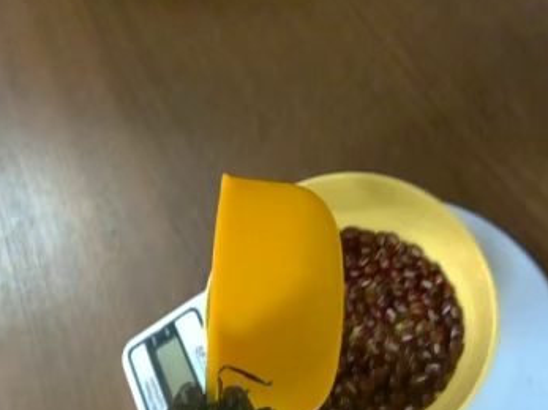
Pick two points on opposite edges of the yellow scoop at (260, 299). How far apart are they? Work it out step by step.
Actual span ≈ 3.0 cm
Edges: (209, 294), (342, 308)
Span in the image = √((342 - 209)² + (308 - 294)²) = 134 px
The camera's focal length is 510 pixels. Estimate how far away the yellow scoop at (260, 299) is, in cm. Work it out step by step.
Distance = focal length × actual span / span in the image = 510 × 3.0 / 134 = 11.4 cm
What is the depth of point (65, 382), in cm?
34.6
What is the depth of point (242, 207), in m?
0.12
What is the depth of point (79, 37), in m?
0.47
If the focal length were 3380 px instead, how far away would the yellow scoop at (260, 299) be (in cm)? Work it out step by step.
Distance = focal length × actual span / span in the image = 3380 × 3.0 / 134 = 75.7 cm
